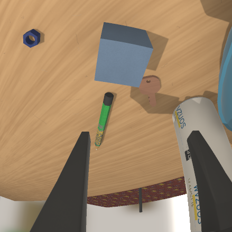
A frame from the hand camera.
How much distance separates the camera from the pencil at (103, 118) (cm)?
18.0
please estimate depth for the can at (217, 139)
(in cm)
12.5
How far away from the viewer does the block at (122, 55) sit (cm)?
9.6
